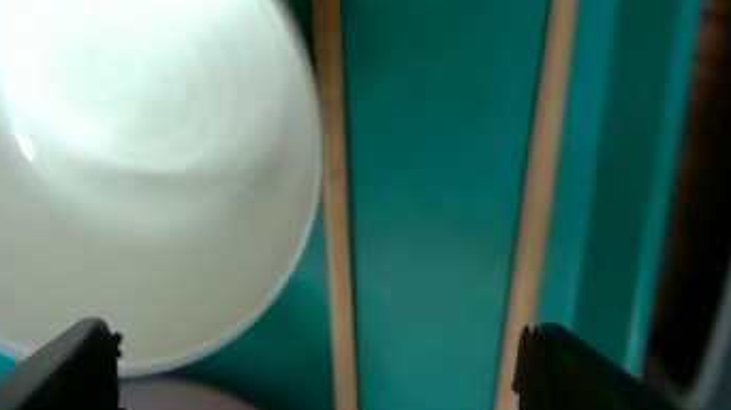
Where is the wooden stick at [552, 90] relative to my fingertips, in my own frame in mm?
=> Right: 58 millimeters, up: 3 millimeters, forward: 87 millimeters
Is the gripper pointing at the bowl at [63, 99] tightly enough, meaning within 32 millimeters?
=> No
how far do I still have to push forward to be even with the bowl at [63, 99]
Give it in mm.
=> 105 millimeters
